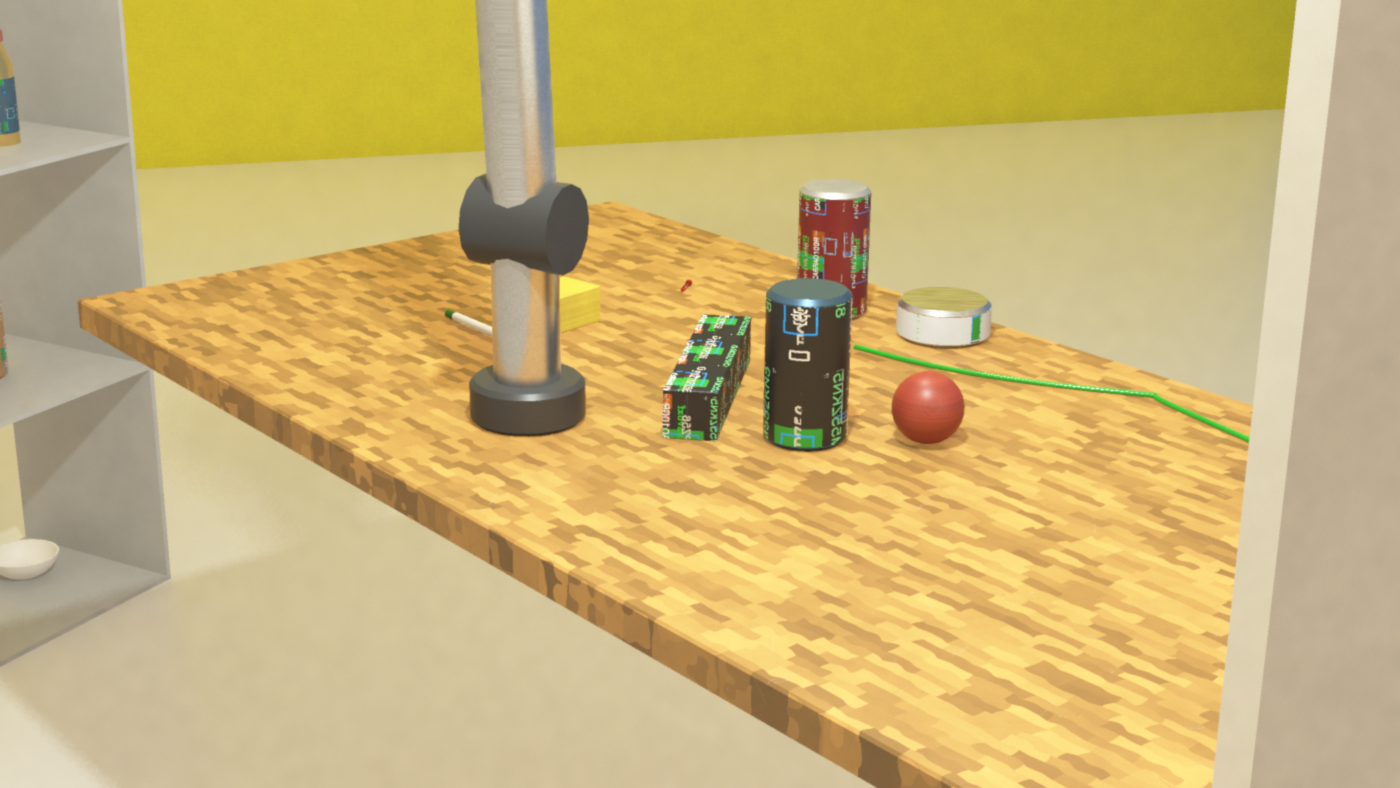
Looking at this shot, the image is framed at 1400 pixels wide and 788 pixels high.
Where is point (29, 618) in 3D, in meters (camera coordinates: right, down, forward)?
(-0.879, 0.294, 2.639)

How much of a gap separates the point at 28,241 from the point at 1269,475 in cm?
218.7

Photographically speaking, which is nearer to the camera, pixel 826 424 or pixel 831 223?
pixel 826 424

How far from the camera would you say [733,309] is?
1.898 meters

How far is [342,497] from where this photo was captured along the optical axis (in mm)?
3059

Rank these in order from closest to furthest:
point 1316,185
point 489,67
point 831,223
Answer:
point 1316,185 < point 489,67 < point 831,223

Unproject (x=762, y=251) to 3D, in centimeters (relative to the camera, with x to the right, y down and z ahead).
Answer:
(6.5, -14.8, 209.3)

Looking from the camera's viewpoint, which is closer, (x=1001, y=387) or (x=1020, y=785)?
(x=1020, y=785)

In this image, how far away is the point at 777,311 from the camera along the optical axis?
1.518 metres

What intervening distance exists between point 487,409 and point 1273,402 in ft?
2.704

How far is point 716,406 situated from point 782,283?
0.354 feet

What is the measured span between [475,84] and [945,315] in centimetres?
364.6

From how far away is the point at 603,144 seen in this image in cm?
540.7

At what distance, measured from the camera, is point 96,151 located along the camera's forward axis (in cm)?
260.1

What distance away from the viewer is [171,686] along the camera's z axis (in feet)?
8.138

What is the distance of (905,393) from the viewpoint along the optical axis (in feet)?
5.064

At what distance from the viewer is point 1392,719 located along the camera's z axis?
0.981 meters
